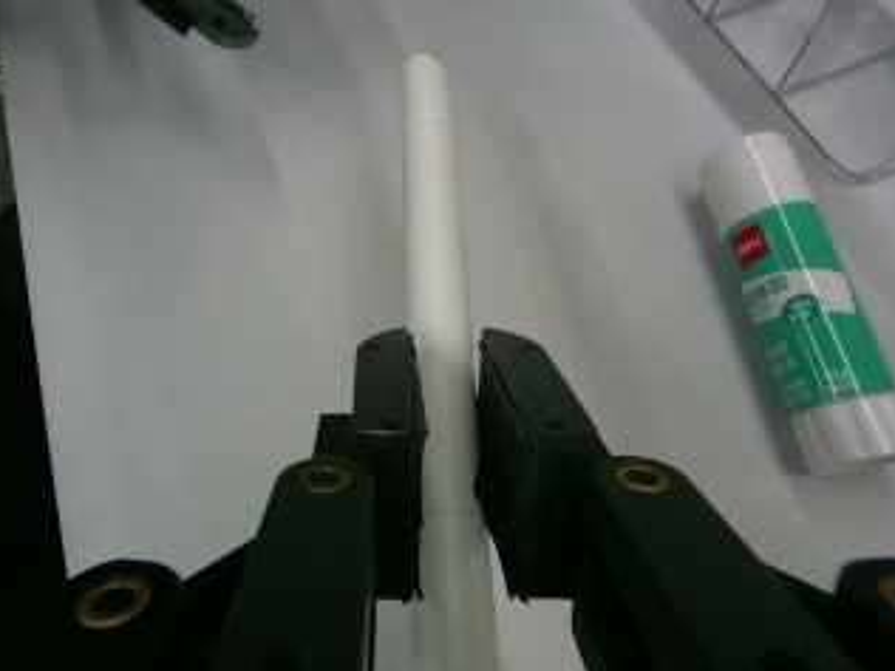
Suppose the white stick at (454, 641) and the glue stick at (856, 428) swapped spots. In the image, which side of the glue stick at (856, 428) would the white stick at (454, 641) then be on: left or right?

right

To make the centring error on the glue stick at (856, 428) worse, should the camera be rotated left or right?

left

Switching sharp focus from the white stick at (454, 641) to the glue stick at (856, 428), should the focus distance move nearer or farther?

farther

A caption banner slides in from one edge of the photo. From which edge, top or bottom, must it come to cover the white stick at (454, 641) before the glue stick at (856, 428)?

bottom

